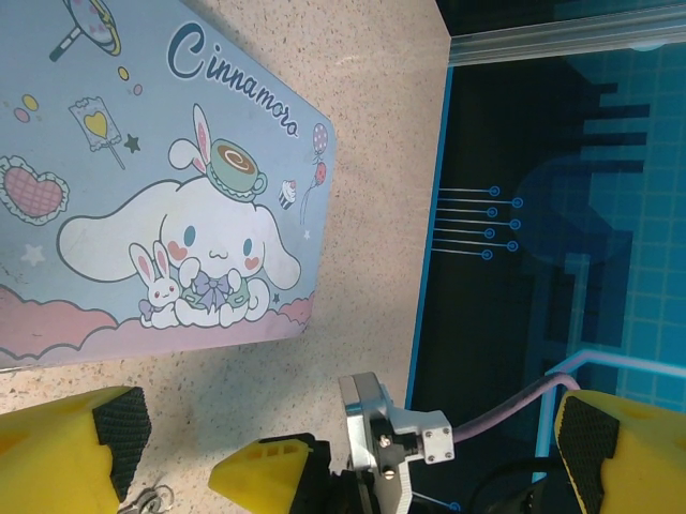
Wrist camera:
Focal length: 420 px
Question: Of the spot at 399,75 and the spot at 56,319, which one is farther from the camera? Tell me briefly.
Answer: The spot at 399,75, by depth.

Question: what's the real distance the spot at 157,17 to the spot at 56,319
(in cm) Tell me briefly.
Answer: About 10.4 centimetres, straight-line.

Question: Looking from the camera, how much further away is the spot at 427,353 than the spot at 188,23 in cm? Tell me briefly.
Answer: Estimated 59.3 centimetres.

Question: Say the depth of the spot at 302,155. (in cm) Answer in a sentence.
Answer: I'd say 22.5 centimetres.

